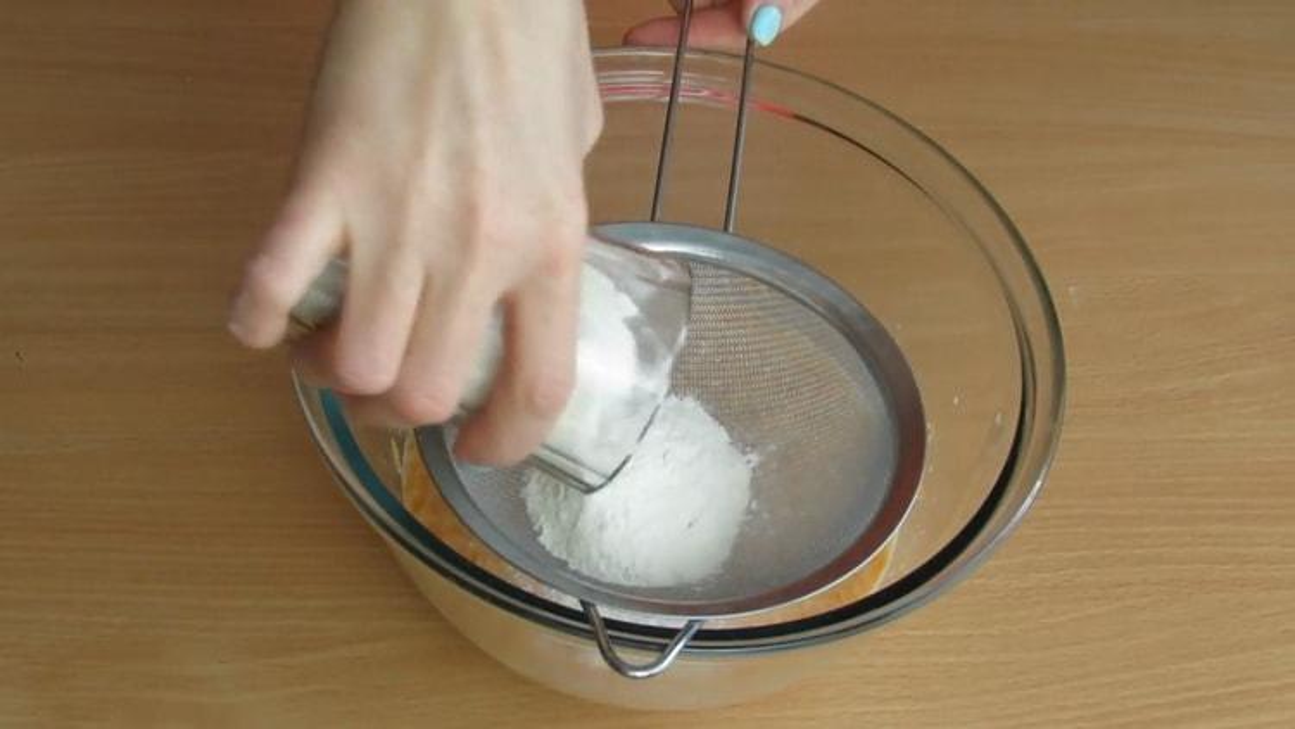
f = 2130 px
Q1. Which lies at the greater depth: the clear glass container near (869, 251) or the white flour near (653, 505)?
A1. The clear glass container.

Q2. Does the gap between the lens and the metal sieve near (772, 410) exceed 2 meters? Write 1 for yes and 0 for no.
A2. 0

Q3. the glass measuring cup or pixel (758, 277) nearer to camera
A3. The glass measuring cup.

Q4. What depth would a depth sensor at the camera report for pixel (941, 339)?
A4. 0.714 meters.

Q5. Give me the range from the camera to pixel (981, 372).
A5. 0.694 meters.

